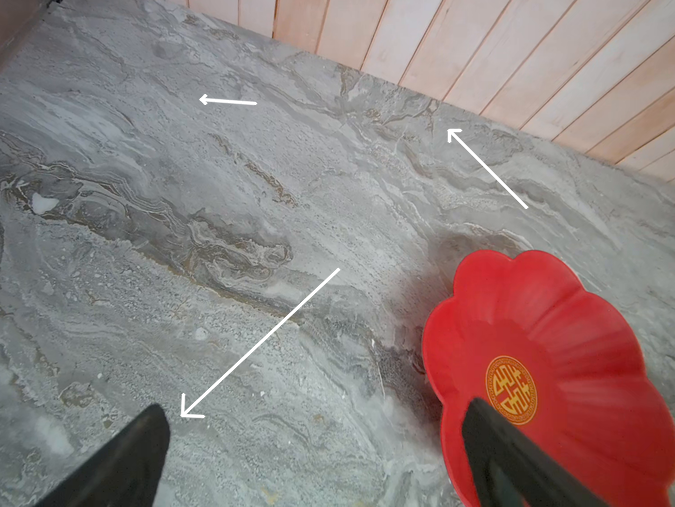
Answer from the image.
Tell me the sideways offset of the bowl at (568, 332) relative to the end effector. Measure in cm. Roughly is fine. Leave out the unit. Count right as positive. 28
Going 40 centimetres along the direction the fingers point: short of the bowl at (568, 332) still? Nope.
